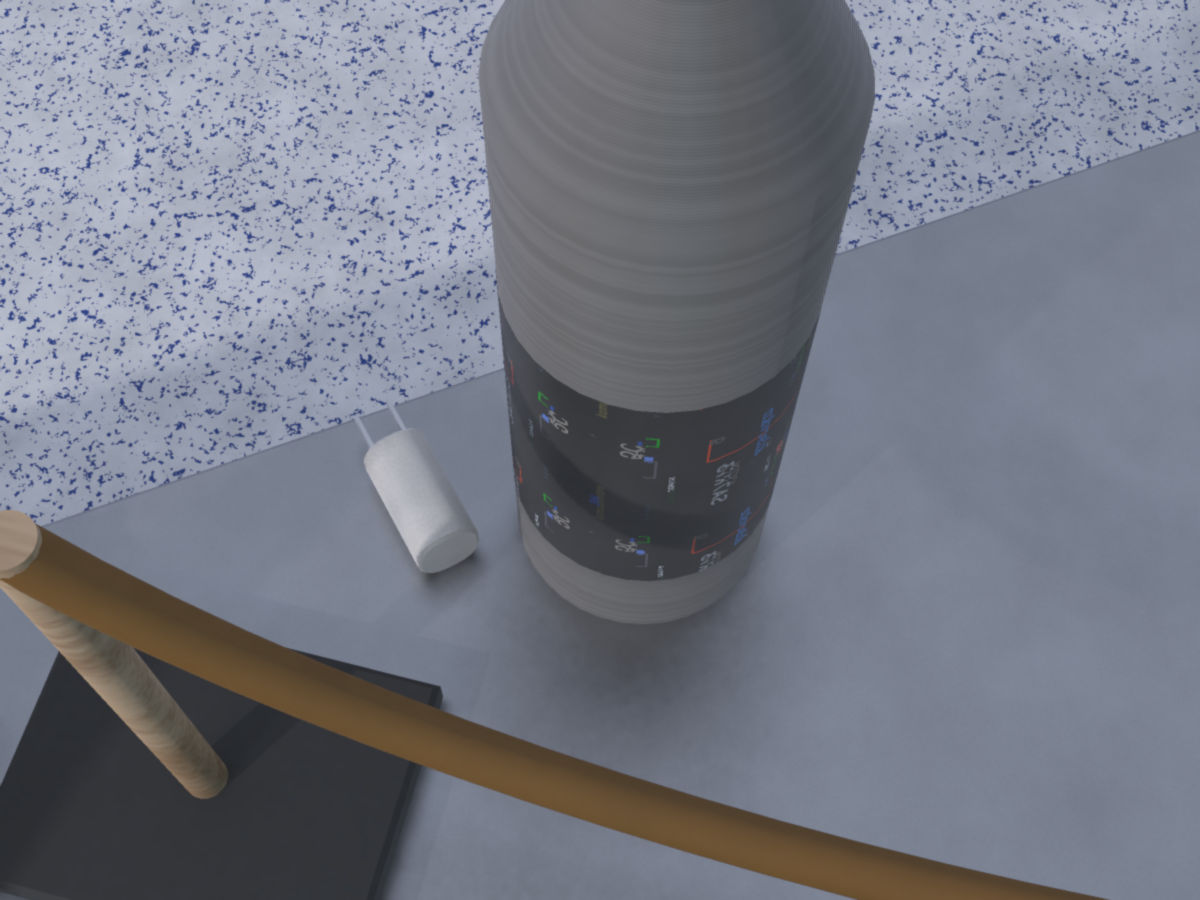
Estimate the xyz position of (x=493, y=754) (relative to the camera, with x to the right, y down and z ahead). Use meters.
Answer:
(-0.026, 0.073, 0.369)

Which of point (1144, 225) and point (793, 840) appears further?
point (1144, 225)

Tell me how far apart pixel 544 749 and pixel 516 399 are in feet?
0.346

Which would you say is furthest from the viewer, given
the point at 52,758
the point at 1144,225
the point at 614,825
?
the point at 1144,225

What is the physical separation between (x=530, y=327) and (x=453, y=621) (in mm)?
174

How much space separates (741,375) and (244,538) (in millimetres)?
232

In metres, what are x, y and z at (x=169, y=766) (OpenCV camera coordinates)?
(-0.127, 0.093, 0.451)

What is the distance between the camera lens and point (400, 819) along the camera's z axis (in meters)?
0.486

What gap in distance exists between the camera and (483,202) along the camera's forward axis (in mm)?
1380

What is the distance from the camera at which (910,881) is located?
1.228 feet

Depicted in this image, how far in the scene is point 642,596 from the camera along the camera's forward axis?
50.4 centimetres

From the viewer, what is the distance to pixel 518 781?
0.371m

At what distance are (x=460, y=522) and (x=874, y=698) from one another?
5.98 inches

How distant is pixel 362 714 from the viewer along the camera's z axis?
359 millimetres

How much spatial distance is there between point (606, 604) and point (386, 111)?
1.000 m

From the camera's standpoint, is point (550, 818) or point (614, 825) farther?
point (550, 818)

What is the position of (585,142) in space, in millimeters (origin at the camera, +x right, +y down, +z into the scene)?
(-3, -63, 313)

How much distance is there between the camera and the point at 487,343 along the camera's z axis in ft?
4.311

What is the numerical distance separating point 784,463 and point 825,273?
190 mm

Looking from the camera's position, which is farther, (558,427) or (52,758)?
(52,758)

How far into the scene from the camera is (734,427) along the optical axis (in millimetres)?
406

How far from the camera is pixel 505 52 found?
12.86 inches

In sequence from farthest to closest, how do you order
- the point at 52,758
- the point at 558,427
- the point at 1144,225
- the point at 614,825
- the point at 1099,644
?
the point at 1144,225
the point at 1099,644
the point at 52,758
the point at 558,427
the point at 614,825
